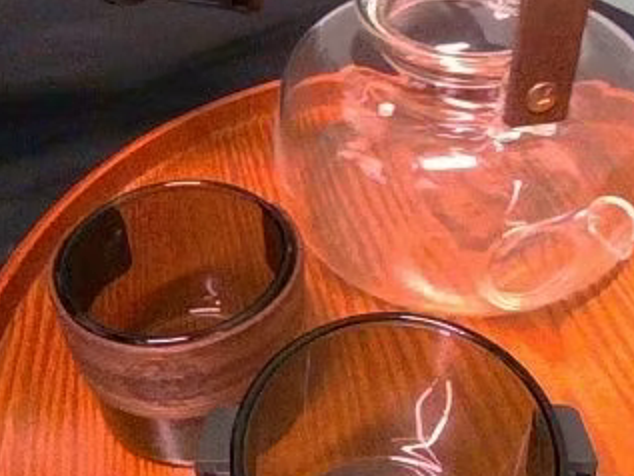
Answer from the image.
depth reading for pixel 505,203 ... 9.6 in
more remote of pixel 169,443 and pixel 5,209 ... Pixel 5,209
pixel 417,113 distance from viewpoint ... 9.8 in
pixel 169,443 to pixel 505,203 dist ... 4.9 in
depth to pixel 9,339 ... 11.2 in
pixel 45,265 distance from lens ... 12.2 in
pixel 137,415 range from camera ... 8.8 in
